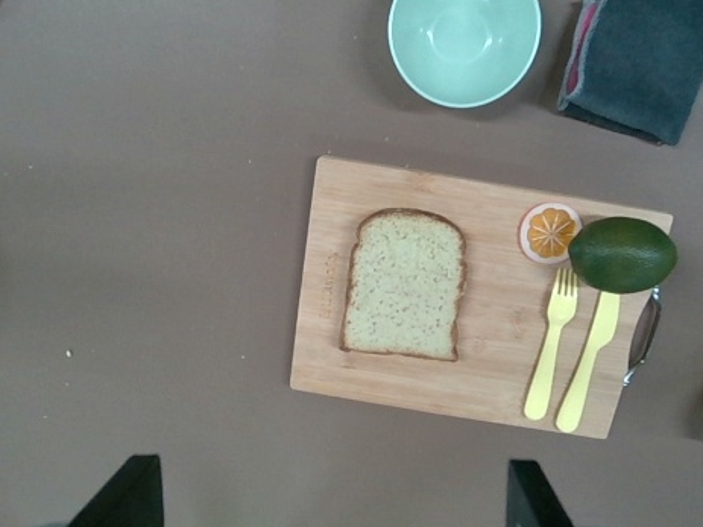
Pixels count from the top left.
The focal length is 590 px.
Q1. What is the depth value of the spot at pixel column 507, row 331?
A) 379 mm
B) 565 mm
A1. B)

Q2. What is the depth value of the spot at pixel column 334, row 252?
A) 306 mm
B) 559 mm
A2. B)

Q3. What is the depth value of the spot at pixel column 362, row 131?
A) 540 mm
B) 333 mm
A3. A)

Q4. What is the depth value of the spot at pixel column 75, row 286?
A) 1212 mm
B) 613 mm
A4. B)

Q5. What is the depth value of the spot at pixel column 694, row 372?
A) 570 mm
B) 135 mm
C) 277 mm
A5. A)

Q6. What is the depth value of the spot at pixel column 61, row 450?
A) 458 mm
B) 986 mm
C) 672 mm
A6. C)

